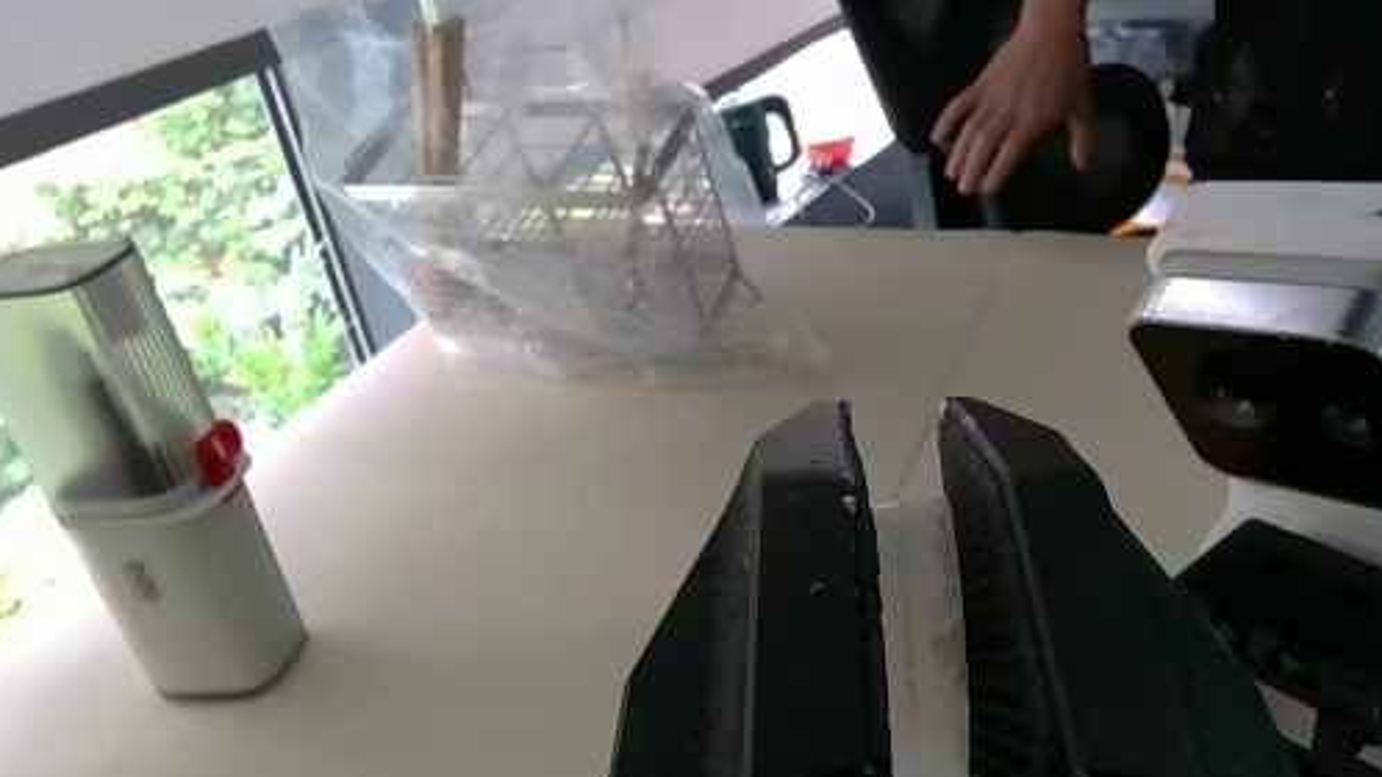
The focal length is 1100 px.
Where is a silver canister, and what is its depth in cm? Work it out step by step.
Location: (129, 470)
Endpoints: (25, 251), (263, 687)
Span in pixels = sqrt((263 - 25)**2 + (687 - 251)**2) = 497 px
True span ~ 19.8 cm
Depth = focal length * true span / span in pixels = 1100 * 19.8 / 497 = 43.8 cm
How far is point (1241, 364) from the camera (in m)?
0.159
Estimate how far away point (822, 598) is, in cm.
6.8
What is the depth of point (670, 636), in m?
0.070
